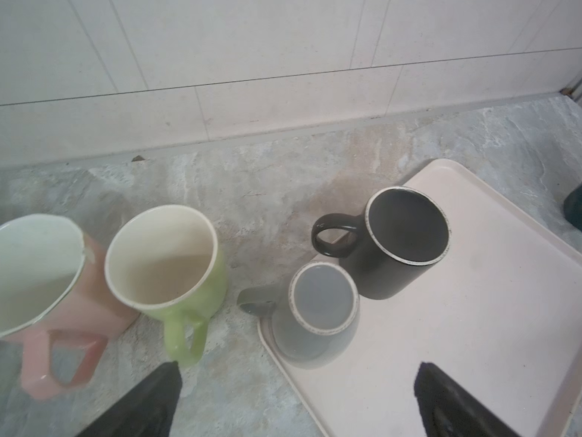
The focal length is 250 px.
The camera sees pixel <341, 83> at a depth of 41.9 cm.
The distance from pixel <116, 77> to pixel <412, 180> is 41.9 cm.
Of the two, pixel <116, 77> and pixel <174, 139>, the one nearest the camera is pixel <116, 77>.
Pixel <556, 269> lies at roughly 31.4 cm from the camera.
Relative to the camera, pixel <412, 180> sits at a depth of 37.3 cm.
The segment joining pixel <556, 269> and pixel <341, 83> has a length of 39.1 cm.
